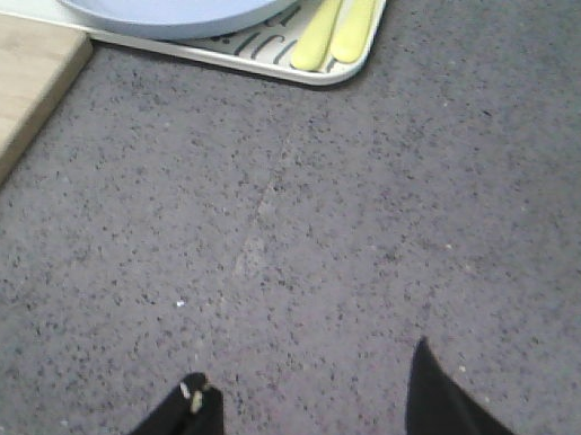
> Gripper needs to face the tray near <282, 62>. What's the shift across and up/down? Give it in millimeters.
left 17 mm, up 62 mm
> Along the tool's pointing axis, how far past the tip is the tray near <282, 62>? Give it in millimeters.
308 mm
